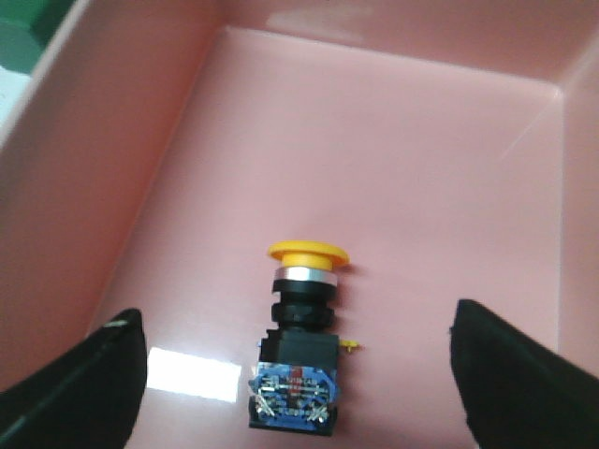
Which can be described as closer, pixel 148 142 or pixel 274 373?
pixel 274 373

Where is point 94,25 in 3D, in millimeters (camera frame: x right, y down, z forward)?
(-79, -74, 183)

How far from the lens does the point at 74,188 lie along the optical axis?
0.624 ft

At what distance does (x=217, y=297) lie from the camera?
0.229 metres

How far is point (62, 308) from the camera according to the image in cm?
19.9

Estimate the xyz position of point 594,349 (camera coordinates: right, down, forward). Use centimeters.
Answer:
(12.5, 5.7, 19.4)

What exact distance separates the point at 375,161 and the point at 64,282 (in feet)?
0.547

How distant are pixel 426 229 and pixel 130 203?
0.154m

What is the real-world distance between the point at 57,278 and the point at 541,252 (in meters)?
0.229

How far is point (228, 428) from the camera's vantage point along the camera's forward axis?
8.18 inches

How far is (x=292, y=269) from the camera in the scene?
0.205m

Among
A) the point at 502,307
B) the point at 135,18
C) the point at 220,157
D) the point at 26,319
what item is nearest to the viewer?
the point at 26,319

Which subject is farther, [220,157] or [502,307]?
[220,157]

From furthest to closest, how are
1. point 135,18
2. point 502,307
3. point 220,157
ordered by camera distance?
point 220,157 > point 502,307 > point 135,18

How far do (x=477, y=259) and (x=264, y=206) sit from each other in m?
0.114

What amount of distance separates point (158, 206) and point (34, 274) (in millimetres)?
79

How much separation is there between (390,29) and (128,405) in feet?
0.793

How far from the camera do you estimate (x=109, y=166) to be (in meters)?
0.212

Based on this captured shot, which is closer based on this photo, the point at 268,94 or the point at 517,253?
the point at 517,253

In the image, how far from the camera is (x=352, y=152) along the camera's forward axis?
0.261m

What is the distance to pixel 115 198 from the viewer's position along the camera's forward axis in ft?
0.727

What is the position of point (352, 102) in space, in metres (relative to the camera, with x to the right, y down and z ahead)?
(0.033, -0.066, 0.275)

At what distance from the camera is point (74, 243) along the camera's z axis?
0.198m
